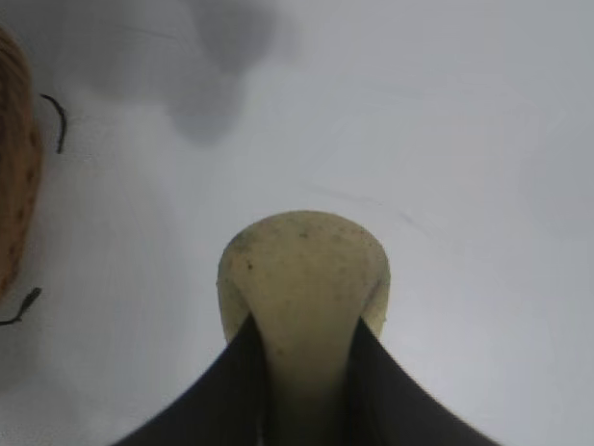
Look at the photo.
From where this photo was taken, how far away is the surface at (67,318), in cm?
32.0 centimetres from the camera.
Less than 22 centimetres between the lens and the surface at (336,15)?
No
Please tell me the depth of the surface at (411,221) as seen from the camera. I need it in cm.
Roughly 33.0 centimetres.
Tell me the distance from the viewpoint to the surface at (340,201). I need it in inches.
Looks like 12.9 inches.
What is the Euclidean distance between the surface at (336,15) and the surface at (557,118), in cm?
That's roughly 16.4 centimetres.
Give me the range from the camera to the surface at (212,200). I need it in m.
0.322 metres.
